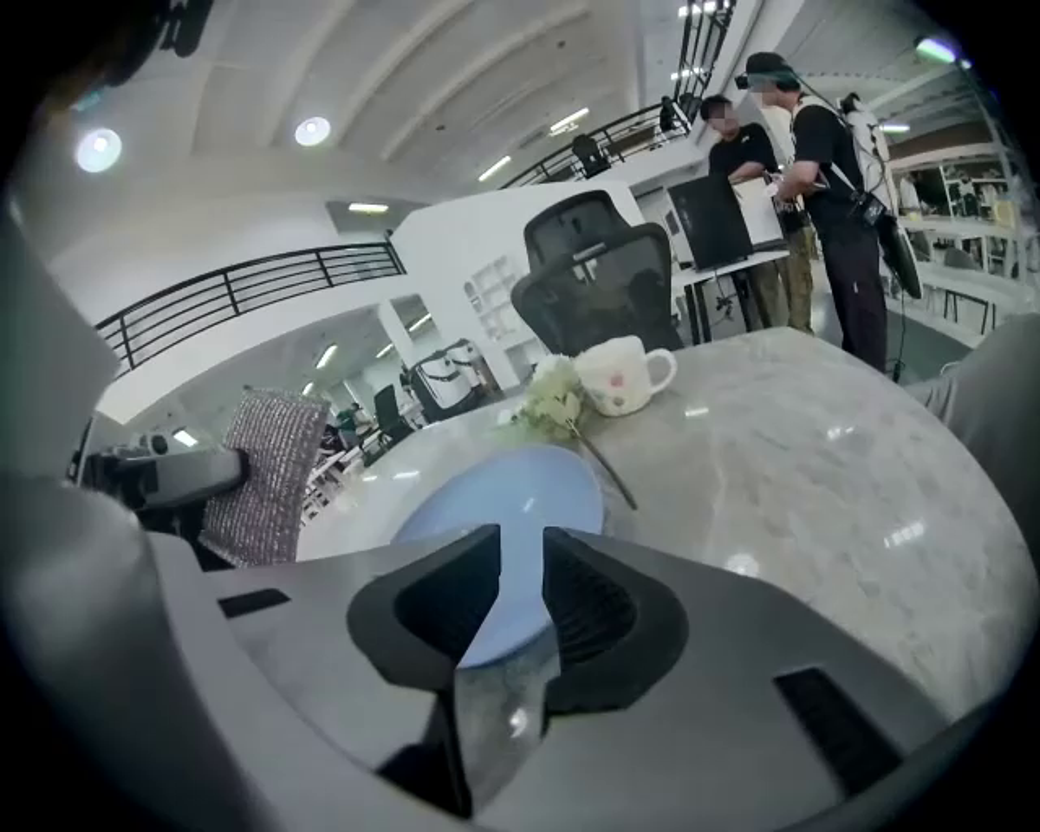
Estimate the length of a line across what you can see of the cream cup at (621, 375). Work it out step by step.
Physical span: about 12.1 cm
Edges: (587, 393), (670, 351)
Span in the image = sqrt((670 - 587)^2 + (393 - 351)^2) = 93 px
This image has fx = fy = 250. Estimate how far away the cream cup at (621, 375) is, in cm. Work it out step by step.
Distance = focal length * physical span / span in the image = 250 * 12.1 / 93 = 32.5 cm
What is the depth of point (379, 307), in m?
3.612
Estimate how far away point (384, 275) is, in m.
3.652
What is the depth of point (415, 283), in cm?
386.8
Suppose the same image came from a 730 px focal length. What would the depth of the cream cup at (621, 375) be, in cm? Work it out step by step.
Distance = focal length * physical span / span in the image = 730 * 12.1 / 93 = 95.0 cm
